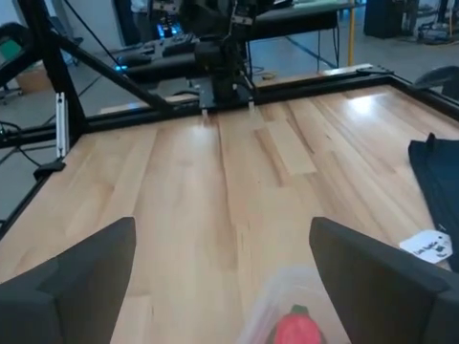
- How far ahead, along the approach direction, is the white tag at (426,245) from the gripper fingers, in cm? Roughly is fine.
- about 16 centimeters
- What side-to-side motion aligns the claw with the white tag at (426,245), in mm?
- 216 millimeters right
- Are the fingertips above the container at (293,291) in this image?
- yes
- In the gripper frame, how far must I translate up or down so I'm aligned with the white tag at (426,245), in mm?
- 117 millimeters down
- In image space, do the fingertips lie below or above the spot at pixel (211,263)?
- above
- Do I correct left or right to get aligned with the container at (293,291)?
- right
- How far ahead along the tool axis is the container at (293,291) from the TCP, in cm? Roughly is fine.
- about 10 centimeters
